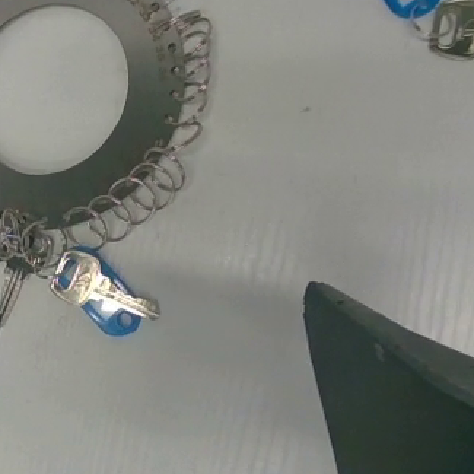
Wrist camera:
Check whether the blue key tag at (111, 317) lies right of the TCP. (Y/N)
N
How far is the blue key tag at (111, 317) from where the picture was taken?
approximately 26.3 cm
